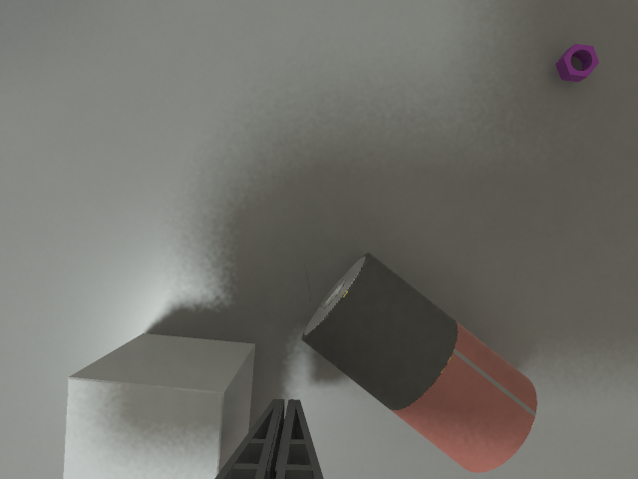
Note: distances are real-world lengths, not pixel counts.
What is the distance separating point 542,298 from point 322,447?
0.091 metres

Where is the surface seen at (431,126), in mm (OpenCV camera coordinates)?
(38, -38, 133)

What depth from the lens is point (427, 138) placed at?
133 mm

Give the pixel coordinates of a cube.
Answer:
(159, 409)

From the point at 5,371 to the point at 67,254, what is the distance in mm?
48

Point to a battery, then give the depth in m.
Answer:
(424,366), 0.103 m

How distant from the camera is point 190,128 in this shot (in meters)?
0.136

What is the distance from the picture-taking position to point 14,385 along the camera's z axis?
0.142m

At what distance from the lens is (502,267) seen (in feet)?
0.439

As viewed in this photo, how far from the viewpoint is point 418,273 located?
0.443ft

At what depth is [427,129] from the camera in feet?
0.435

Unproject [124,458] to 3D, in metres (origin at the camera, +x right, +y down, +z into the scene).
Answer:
(-0.049, 0.055, 0.100)

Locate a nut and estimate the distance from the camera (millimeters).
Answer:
[586,61], 127 millimeters

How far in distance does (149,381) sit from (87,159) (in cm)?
8.2

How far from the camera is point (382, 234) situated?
0.135m

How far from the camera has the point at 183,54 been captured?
135 mm

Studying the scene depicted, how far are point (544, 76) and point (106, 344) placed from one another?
6.91 inches
